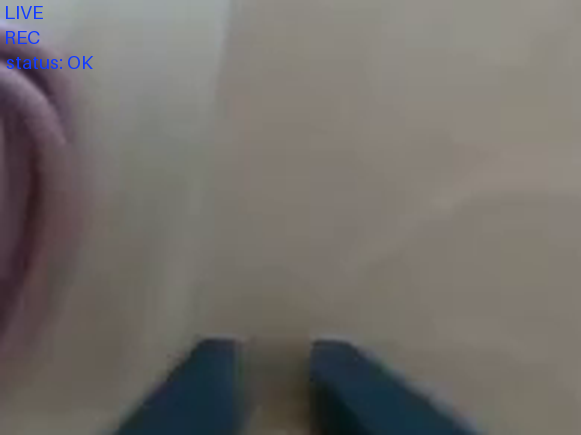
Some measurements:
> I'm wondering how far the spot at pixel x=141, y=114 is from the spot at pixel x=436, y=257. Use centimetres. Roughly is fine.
about 3 centimeters
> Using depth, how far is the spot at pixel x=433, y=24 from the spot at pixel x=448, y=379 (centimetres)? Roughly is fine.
about 4 centimeters
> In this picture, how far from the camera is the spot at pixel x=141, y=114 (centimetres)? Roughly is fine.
about 9 centimeters
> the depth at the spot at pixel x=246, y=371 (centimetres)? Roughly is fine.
about 10 centimeters
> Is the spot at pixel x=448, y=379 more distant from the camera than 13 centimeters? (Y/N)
N
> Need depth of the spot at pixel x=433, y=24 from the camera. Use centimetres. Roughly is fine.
about 10 centimeters
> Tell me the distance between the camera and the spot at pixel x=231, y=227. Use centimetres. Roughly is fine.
about 10 centimeters
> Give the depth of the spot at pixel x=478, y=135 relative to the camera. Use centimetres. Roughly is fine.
about 10 centimeters
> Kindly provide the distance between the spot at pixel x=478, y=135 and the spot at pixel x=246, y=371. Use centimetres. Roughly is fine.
about 3 centimeters
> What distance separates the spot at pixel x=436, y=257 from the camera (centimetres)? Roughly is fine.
about 10 centimeters
